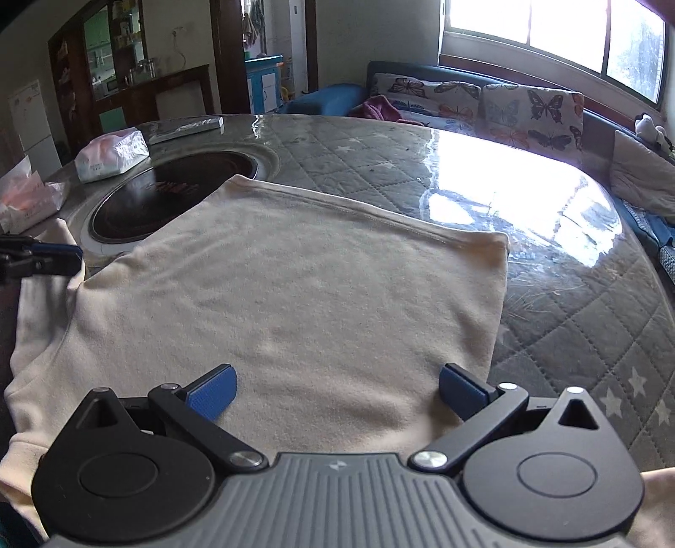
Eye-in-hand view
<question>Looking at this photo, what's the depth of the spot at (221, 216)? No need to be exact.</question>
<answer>About 26 cm.</answer>
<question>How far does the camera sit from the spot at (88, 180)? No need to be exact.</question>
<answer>About 39 cm.</answer>
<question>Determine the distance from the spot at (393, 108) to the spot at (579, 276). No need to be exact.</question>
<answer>About 140 cm.</answer>
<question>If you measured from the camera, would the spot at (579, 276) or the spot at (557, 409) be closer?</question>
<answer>The spot at (557, 409).</answer>
